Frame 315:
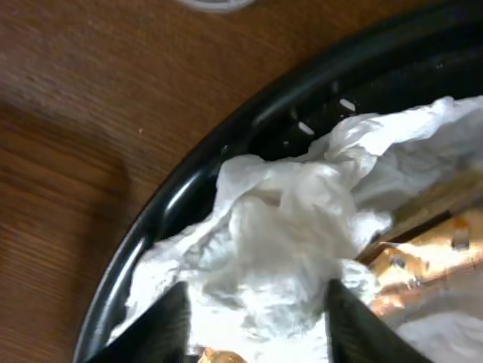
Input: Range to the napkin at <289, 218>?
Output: Approx. 8.7 cm
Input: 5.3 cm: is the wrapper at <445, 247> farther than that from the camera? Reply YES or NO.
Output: YES
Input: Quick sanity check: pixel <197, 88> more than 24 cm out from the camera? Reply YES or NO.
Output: NO
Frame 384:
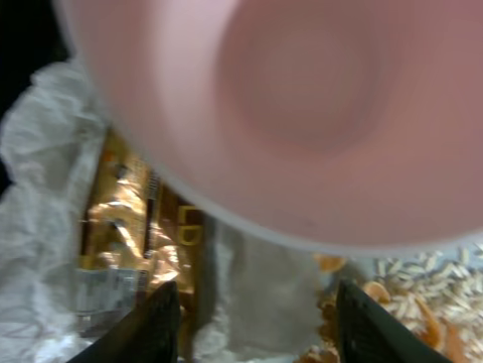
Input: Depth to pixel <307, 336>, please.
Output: Approx. 11.6 cm
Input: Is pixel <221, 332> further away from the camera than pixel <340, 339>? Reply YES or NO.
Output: YES
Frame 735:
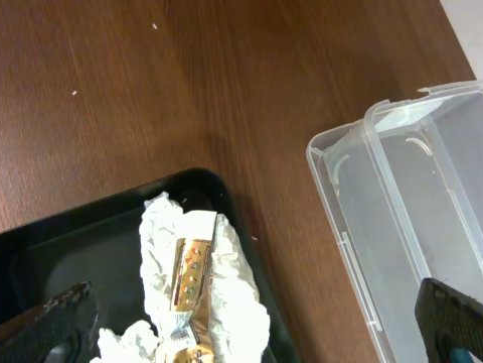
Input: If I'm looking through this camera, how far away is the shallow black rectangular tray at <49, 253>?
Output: Approx. 27.2 cm
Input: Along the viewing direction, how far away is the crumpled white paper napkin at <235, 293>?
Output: Approx. 27.6 cm
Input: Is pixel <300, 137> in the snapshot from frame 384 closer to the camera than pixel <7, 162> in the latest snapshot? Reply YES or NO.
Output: YES
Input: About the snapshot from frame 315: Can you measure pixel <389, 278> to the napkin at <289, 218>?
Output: Approx. 4.0 cm
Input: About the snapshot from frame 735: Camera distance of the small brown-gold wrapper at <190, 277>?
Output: Approx. 26.0 cm
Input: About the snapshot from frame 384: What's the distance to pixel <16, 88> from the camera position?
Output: Approx. 12.5 cm
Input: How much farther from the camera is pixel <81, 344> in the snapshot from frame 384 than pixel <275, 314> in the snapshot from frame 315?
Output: 2.4 cm
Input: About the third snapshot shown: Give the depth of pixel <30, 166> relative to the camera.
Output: Approx. 28.7 cm
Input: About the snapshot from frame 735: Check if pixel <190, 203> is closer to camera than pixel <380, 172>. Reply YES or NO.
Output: NO
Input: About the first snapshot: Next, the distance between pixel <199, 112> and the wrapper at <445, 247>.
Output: Approx. 9.3 cm
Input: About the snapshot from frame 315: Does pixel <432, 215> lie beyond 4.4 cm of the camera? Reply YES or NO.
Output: YES
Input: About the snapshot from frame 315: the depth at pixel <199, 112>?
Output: Approx. 12.1 cm
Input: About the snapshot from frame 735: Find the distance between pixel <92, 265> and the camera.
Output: Approx. 27.7 cm
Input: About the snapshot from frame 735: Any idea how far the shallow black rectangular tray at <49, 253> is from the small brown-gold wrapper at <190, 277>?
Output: Approx. 11.7 cm
